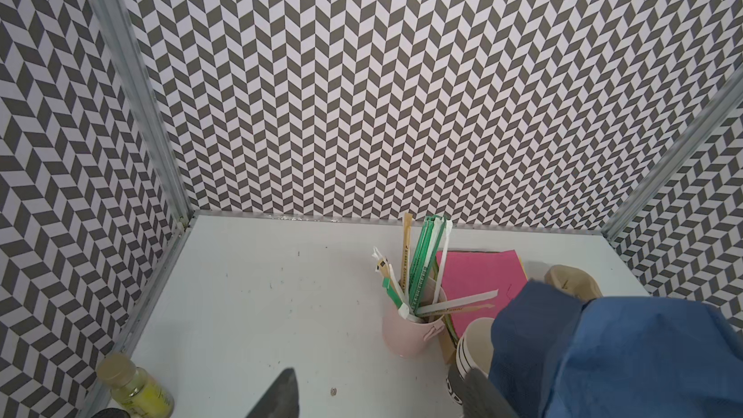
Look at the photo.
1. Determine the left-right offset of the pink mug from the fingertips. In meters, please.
0.066 meters to the right
